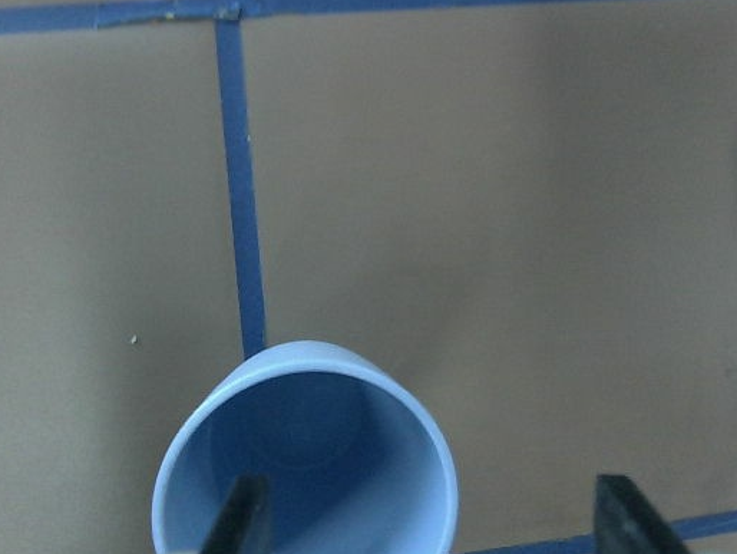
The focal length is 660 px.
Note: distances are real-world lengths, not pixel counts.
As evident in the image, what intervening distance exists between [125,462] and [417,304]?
0.442ft

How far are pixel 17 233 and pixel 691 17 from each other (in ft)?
0.962

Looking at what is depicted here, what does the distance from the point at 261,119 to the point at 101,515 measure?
0.172m

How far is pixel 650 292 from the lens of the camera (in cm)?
29.0

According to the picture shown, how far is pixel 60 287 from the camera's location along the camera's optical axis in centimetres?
26.4

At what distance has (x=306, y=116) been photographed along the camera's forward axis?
0.882 feet

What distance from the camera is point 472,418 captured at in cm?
28.5

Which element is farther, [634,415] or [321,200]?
[634,415]

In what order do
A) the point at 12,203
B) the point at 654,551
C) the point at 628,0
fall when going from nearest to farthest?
the point at 654,551 < the point at 12,203 < the point at 628,0

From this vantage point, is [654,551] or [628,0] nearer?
[654,551]

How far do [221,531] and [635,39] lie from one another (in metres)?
0.259

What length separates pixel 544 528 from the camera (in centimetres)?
29.2

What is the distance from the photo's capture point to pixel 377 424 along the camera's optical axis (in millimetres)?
262

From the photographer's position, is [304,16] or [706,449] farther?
[706,449]

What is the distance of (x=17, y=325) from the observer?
0.263 meters

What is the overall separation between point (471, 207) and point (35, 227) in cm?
17.5

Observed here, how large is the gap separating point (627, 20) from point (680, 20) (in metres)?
0.024

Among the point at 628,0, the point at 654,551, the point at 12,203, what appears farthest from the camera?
the point at 628,0

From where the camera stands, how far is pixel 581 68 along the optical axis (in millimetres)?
280

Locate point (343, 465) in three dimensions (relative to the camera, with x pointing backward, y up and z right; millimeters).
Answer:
(-273, -77, -10)

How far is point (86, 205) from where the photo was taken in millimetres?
262

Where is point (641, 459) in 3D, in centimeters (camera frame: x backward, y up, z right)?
(-29.4, -8.1, 12.1)

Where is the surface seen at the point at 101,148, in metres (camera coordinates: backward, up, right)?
(-0.262, 0.050, -0.105)
